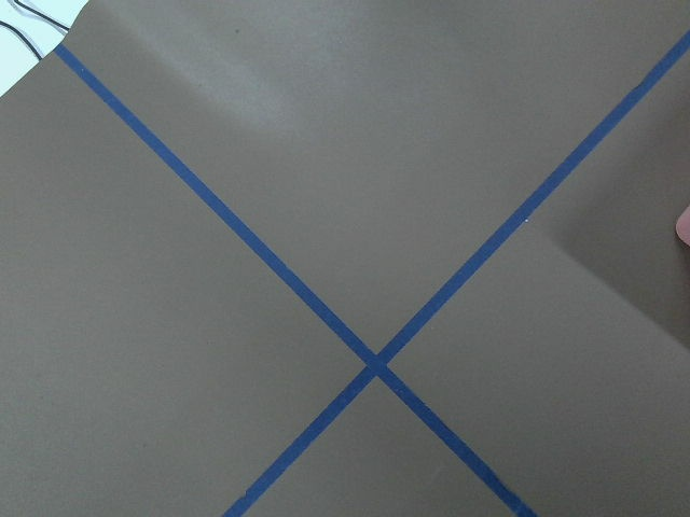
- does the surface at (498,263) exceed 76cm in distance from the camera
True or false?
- false
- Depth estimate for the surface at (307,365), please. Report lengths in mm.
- about 377mm
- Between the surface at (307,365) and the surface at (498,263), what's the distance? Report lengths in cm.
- about 16.4cm
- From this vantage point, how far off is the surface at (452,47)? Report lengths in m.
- about 0.415m
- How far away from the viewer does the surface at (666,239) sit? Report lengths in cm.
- about 37.2cm
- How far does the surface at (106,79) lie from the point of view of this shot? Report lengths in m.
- about 0.437m
